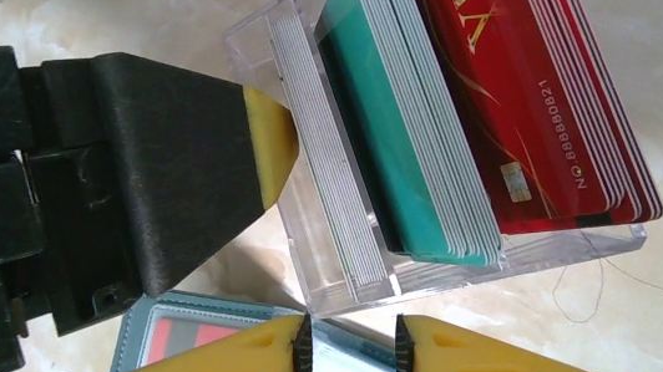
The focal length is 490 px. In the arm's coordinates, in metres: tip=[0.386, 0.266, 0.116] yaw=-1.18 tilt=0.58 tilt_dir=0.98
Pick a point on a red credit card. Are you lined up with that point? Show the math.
Red credit card: at (538, 171)
Going straight down, the gripper lands at: (444, 249)
Gap right in the picture: about 0.034 m
Gap up in the picture: about 0.032 m
Picture right, in the arm's axes = (cos(yaw), sin(yaw)) = (cos(-1.18), sin(-1.18)) = (0.381, -0.925)
Picture up, in the arm's axes = (-sin(yaw), cos(yaw)) = (0.925, 0.381)
Move = gap right * picture right + gap up * picture up = 0.034 * (0.381, -0.925) + 0.032 * (0.925, 0.381) = (0.043, -0.019) m
Goal = tip + move = (0.386, 0.266) + (0.043, -0.019) = (0.429, 0.247) m
Length of the move = sqrt(0.043^2 + (-0.019)^2) = 0.047 m
Lined up (within 0.02 m)? 0.047 >= 0.02, so no
